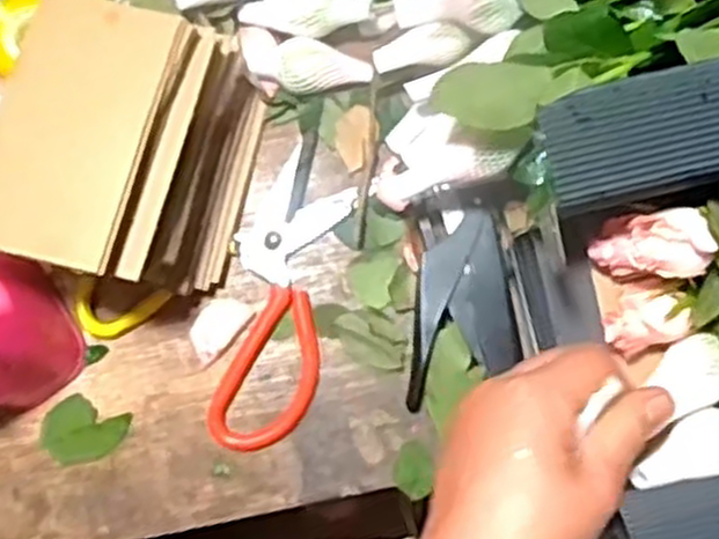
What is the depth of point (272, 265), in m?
0.55
